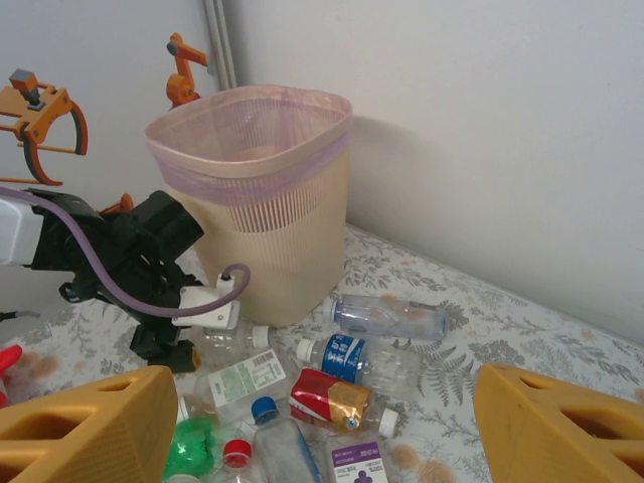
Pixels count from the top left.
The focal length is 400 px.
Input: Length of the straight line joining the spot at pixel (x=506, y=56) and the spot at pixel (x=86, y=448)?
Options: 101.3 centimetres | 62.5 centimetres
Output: 62.5 centimetres
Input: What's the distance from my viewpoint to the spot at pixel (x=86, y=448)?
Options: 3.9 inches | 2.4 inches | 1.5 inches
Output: 2.4 inches
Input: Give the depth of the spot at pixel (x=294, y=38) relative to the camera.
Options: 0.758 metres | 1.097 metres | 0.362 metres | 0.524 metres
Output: 0.758 metres
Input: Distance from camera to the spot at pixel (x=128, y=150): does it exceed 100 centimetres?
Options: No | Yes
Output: No
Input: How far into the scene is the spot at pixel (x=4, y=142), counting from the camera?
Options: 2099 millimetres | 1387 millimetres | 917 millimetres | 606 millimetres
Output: 606 millimetres
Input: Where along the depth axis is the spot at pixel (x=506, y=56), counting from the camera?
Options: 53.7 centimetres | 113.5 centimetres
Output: 53.7 centimetres
